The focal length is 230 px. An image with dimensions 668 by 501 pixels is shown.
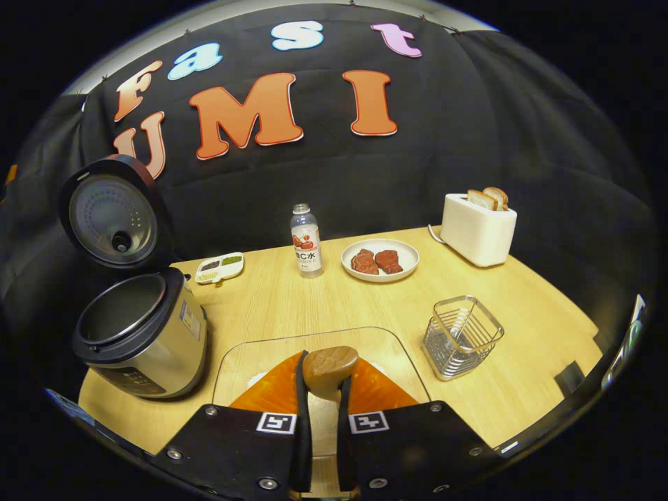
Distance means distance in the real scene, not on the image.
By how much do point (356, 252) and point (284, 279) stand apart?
215mm

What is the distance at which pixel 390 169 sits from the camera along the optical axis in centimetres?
71.5

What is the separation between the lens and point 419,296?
42.0 cm

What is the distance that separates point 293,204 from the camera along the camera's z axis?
2.376ft

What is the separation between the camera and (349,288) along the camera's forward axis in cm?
47.9

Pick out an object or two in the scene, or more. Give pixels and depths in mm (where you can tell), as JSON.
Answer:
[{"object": "wooden spoon", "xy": [330, 362], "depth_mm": 106}, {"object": "white toaster", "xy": [478, 226], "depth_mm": 452}, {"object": "wire chopstick holder", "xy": [461, 335]}, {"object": "rice cooker", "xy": [152, 344], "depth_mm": 178}, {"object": "wooden table", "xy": [527, 362]}, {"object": "clear glass dish", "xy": [263, 347]}]

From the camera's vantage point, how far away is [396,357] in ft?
0.947

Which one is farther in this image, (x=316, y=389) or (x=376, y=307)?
(x=376, y=307)

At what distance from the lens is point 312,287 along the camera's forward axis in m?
0.500

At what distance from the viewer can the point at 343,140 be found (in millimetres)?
644

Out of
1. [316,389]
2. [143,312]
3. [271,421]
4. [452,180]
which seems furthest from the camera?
[452,180]

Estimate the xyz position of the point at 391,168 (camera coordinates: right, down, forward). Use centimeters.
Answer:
(20.4, -32.5, 71.4)

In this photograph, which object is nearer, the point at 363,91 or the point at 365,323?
the point at 365,323

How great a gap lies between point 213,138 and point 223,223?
345 mm

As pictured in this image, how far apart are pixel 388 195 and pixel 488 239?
41.7cm

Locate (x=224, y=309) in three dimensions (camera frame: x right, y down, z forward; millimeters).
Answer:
(-245, 152, 439)

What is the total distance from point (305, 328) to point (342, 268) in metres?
0.230

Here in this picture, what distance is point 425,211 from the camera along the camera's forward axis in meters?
0.811
